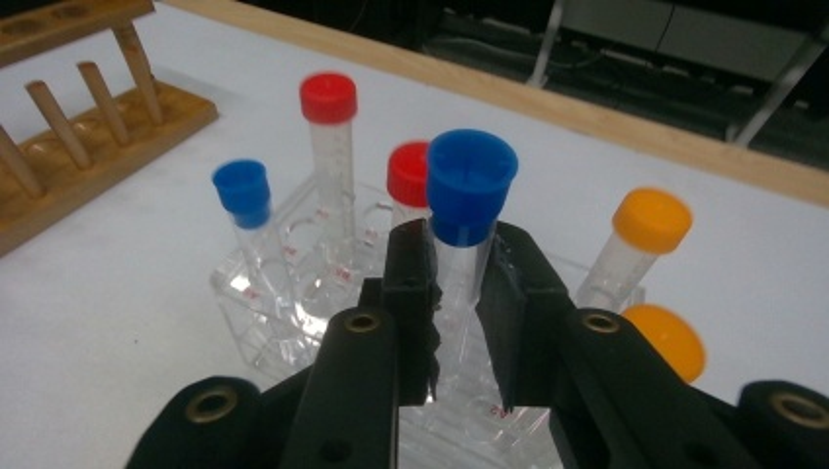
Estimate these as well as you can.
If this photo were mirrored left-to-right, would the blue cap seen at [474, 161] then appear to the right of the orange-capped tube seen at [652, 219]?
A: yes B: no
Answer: A
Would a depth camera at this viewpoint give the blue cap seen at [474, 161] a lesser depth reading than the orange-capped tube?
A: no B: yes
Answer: B
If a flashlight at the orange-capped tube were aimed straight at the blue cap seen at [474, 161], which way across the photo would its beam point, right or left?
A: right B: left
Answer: B
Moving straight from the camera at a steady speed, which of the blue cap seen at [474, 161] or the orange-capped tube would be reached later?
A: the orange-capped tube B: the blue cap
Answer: A
